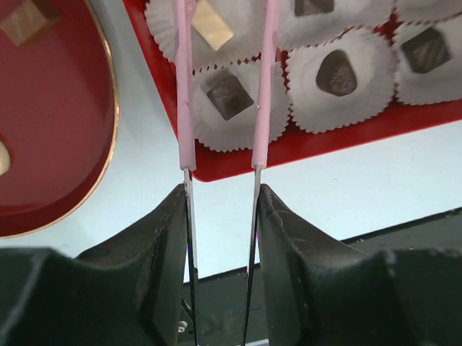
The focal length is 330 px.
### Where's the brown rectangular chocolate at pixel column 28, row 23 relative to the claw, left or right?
The answer is left.

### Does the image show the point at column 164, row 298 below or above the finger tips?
The point at column 164, row 298 appears below the finger tips in the image.

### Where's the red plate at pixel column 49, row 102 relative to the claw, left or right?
The answer is left.

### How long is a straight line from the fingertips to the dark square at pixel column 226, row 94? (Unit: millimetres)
Something like 115 millimetres.

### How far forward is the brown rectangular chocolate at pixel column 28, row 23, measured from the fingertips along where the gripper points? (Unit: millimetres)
130 millimetres from the fingertips.

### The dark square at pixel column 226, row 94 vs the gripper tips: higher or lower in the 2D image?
The dark square at pixel column 226, row 94 is higher in the 2D image.

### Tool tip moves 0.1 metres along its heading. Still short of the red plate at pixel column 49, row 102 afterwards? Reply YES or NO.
YES

